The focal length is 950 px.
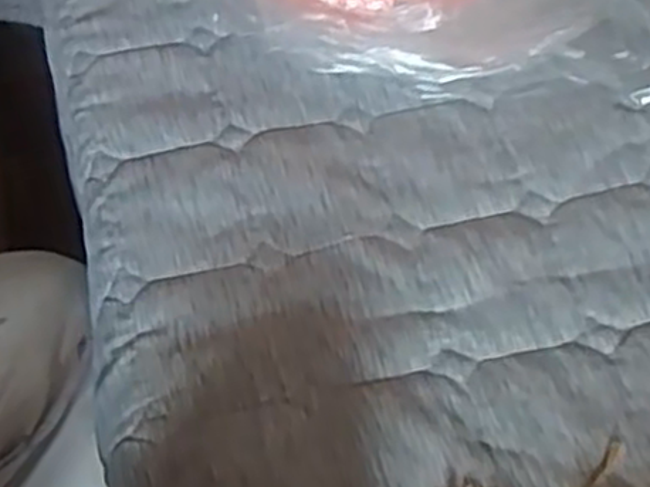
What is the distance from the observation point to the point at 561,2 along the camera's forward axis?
0.478 m

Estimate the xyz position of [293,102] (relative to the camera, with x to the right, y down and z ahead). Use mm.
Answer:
(-16, -69, 466)

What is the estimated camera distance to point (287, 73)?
1.547ft

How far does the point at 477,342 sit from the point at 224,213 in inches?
4.87

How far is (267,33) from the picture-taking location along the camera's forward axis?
0.459m

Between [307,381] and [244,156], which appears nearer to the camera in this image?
[307,381]

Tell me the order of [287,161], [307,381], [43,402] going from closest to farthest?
[307,381] < [287,161] < [43,402]

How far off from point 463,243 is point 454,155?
47 mm

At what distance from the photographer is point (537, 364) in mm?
421

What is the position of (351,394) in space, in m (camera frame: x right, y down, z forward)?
(0.010, 0.062, 0.403)

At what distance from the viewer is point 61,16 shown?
19.16 inches

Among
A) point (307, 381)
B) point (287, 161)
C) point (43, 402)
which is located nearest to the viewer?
point (307, 381)

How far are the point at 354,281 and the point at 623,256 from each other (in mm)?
121

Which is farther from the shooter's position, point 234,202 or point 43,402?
point 43,402

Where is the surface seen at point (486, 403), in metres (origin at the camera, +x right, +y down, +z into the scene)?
(0.065, 0.065, 0.410)

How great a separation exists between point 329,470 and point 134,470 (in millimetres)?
79

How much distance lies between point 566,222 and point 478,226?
40mm

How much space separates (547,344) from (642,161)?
0.356 ft

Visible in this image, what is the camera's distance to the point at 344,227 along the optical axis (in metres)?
0.437

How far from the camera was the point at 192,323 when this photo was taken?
408 mm

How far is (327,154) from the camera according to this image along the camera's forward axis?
1.488 feet

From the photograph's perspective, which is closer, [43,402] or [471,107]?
[471,107]

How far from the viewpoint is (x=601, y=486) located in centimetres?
39.9
